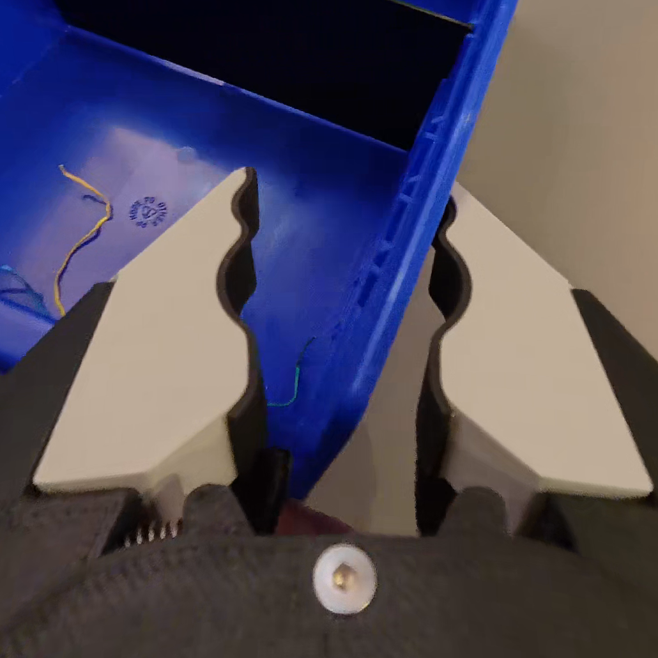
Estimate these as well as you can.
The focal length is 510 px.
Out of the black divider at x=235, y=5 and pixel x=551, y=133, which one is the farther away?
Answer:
pixel x=551, y=133
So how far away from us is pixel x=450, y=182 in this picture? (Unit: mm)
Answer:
~111 mm
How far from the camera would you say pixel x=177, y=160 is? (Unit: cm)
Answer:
~21.5 cm
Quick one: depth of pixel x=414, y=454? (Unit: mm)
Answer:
~192 mm
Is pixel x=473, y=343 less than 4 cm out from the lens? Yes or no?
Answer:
no
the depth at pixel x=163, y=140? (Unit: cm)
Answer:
~21.8 cm
